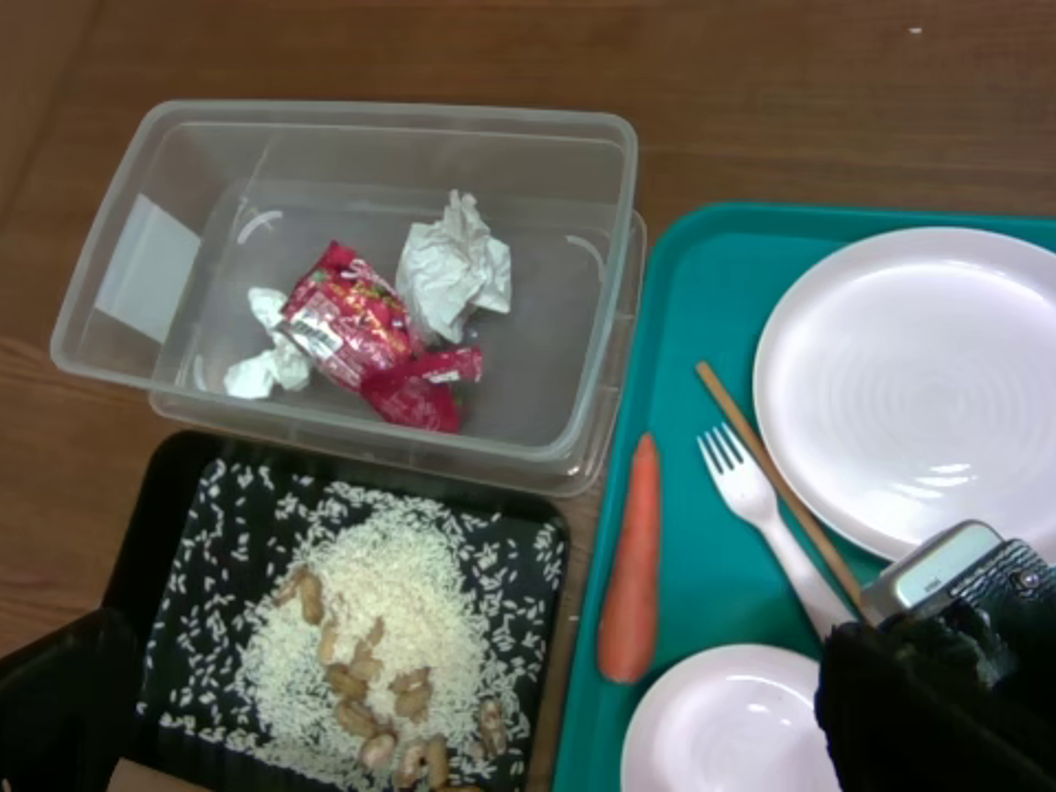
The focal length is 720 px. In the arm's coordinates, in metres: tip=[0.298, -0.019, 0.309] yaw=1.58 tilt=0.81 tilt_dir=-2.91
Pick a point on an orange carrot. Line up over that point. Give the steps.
Orange carrot: pixel (628, 625)
Going straight down, the gripper lands at: (606, 647)
Error right in the image ≈ 0.011 m
Error up in the image ≈ 0.010 m
Image right, in the arm's axes = (cos(yaw), sin(yaw)) = (cos(1.58), sin(1.58)) = (-0.009, 1.000)
Image up, in the arm's axes = (-sin(yaw), cos(yaw)) = (-1.000, -0.009)
Move = error right · image right + error up · image up = 0.011 · (-0.009, 1.000) + 0.010 · (-1.000, -0.009) = (-0.010, 0.011) m
Goal = tip + move = (0.298, -0.019) + (-0.010, 0.011) = (0.288, -0.008) m
Distance to move = √((-0.010)² + 0.011²) = 0.015 m
Lined up already (within 0.02 m)? 0.015 < 0.02, so yes
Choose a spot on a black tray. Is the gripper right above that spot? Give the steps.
Black tray: pixel (163, 749)
Going straight down, the gripper lands at: (606, 647)
Error right in the image ≈ -0.268 m
Error up in the image ≈ -0.061 m
Image right, in the arm's axes = (cos(yaw), sin(yaw)) = (cos(1.58), sin(1.58)) = (-0.009, 1.000)
Image up, in the arm's axes = (-sin(yaw), cos(yaw)) = (-1.000, -0.009)
Move = error right · image right + error up · image up = -0.268 · (-0.009, 1.000) + (-0.061) · (-1.000, -0.009) = (0.063, -0.267) m
Goal = tip + move = (0.298, -0.019) + (0.063, -0.267) = (0.361, -0.286) m
Distance to move = √(0.063² + (-0.267)²) = 0.274 m
Lined up (within 0.02 m)? 0.274 ≥ 0.02, so no
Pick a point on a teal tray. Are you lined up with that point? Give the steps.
Teal tray: pixel (735, 251)
Going straight down, the gripper lands at: (606, 647)
Error right in the image ≈ 0.088 m
Error up in the image ≈ 0.226 m
Image right, in the arm's axes = (cos(yaw), sin(yaw)) = (cos(1.58), sin(1.58)) = (-0.009, 1.000)
Image up, in the arm's axes = (-sin(yaw), cos(yaw)) = (-1.000, -0.009)
Move = error right · image right + error up · image up = 0.088 · (-0.009, 1.000) + 0.226 · (-1.000, -0.009) = (-0.227, 0.086) m
Goal = tip + move = (0.298, -0.019) + (-0.227, 0.086) = (0.071, 0.067) m
Distance to move = √((-0.227)² + 0.086²) = 0.243 m
Lined up (within 0.02 m)? 0.243 ≥ 0.02, so no
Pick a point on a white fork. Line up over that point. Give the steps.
White fork: pixel (740, 482)
Going straight down, the gripper lands at: (606, 647)
Error right in the image ≈ 0.075 m
Error up in the image ≈ 0.084 m
Image right, in the arm's axes = (cos(yaw), sin(yaw)) = (cos(1.58), sin(1.58)) = (-0.009, 1.000)
Image up, in the arm's axes = (-sin(yaw), cos(yaw)) = (-1.000, -0.009)
Move = error right · image right + error up · image up = 0.075 · (-0.009, 1.000) + 0.084 · (-1.000, -0.009) = (-0.085, 0.074) m
Goal = tip + move = (0.298, -0.019) + (-0.085, 0.074) = (0.213, 0.055) m
Distance to move = √((-0.085)² + 0.074²) = 0.113 m
Lined up already (within 0.02 m)? 0.113 ≥ 0.02, so no
